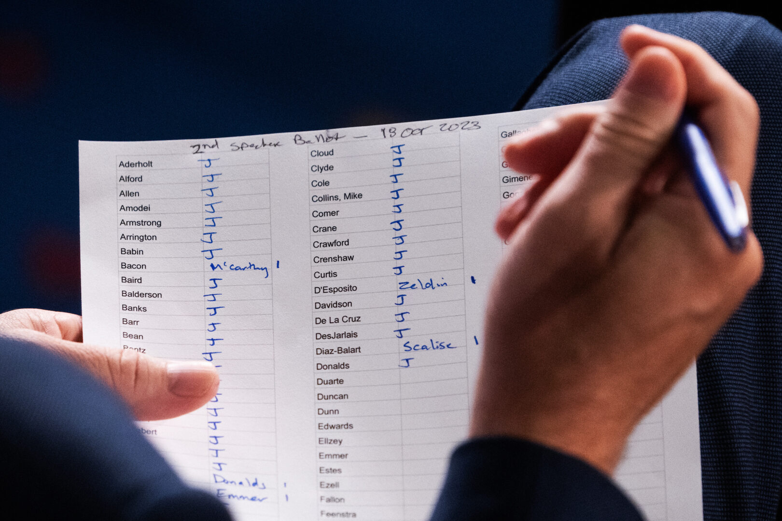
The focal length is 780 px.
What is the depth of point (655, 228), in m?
0.270
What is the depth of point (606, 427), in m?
0.281
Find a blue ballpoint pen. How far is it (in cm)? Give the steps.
Pixel: (713, 185)
Opposite edges: (682, 115), (743, 248)
Apparent size = √((743 − 682)² + (248 − 115)²) = 146 px
Actual size ≈ 4.9 cm
Distance from the camera = focal length × actual size ÷ apparent size = 780 × 4.9 ÷ 146 = 26.2 cm
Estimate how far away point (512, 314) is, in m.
0.282
